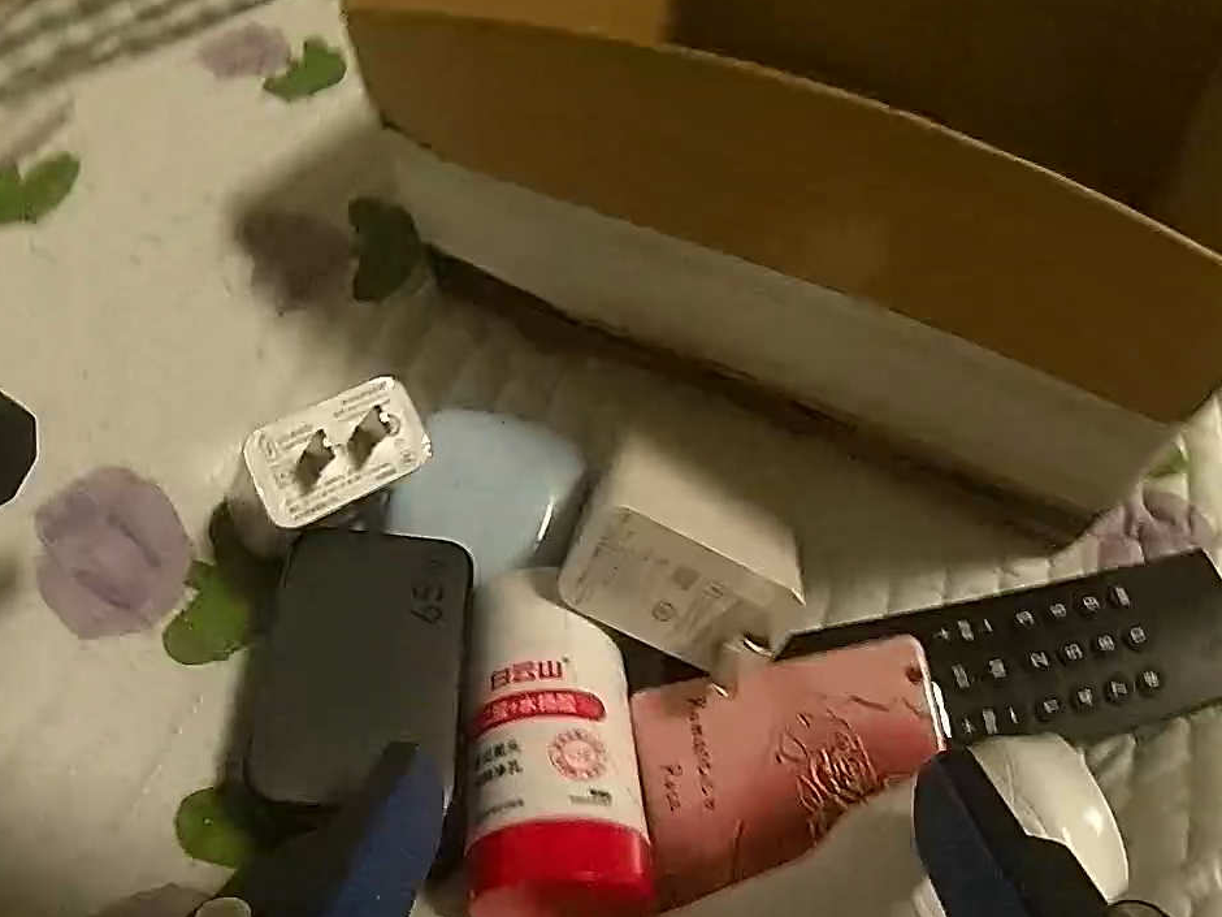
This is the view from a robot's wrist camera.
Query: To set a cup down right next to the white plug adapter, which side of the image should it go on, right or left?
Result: left
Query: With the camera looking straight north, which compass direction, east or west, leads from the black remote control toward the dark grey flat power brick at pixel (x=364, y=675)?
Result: west
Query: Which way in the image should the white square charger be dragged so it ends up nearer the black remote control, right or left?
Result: right
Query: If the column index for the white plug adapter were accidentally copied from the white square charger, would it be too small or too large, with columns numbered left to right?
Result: too large
